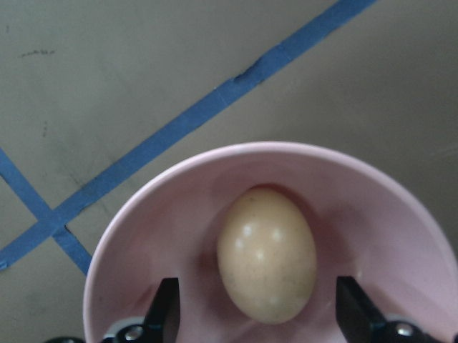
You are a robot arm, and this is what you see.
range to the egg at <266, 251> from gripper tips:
0.038m
